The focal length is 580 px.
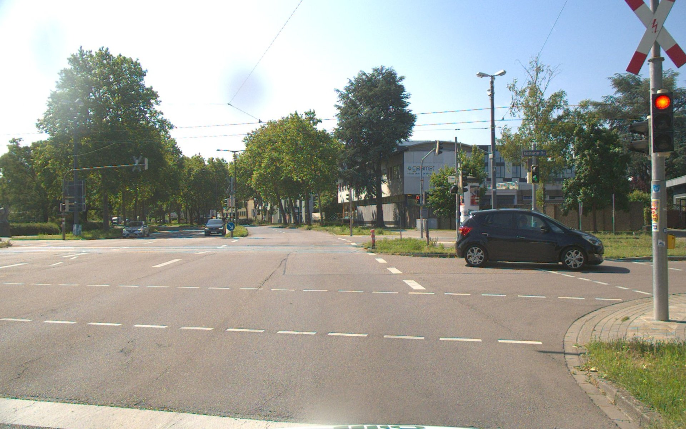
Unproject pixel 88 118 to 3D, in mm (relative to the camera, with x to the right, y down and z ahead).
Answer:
(-26569, -9006, 58963)

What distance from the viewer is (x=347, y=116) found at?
72.0 m

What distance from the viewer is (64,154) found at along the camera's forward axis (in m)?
57.1

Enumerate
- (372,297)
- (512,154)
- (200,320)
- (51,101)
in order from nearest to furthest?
(200,320), (372,297), (512,154), (51,101)

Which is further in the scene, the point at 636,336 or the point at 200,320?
the point at 200,320

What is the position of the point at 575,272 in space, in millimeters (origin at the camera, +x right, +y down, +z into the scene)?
(5844, 1503, 14889)

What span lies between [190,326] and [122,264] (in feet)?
37.5

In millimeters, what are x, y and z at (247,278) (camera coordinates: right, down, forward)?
(-2430, 1530, 13797)

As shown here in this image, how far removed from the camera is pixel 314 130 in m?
65.4

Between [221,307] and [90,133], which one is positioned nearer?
[221,307]

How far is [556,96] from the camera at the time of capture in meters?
46.8

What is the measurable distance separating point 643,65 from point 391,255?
12.6 m

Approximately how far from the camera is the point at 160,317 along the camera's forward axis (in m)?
8.65

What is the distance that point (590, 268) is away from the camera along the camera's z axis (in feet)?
51.3

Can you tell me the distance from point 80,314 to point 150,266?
872 cm

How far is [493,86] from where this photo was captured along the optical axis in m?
39.7

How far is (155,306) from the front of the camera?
967 centimetres

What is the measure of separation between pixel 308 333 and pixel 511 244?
1021cm

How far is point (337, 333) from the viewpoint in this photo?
24.6 ft

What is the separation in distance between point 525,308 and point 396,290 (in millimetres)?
2925

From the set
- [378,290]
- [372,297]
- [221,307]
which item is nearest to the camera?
[221,307]

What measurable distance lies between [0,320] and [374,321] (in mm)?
5441

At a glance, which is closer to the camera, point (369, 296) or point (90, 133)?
point (369, 296)
